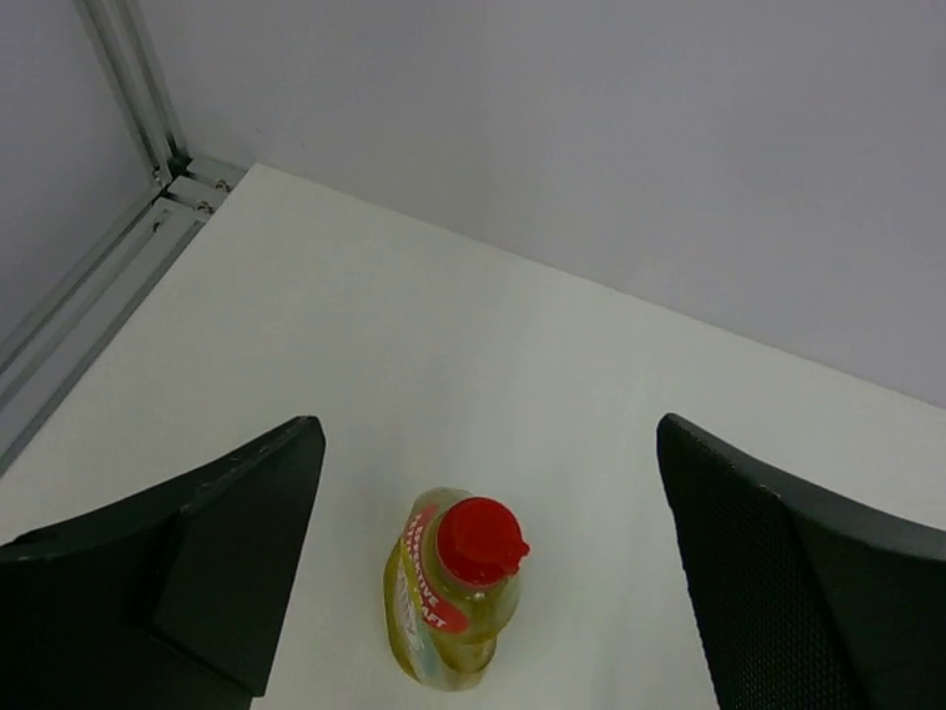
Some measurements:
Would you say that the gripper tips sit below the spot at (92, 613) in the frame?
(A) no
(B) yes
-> A
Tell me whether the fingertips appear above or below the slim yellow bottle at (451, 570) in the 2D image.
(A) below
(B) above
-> B
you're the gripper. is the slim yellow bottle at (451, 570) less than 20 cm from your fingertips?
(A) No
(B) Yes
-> B
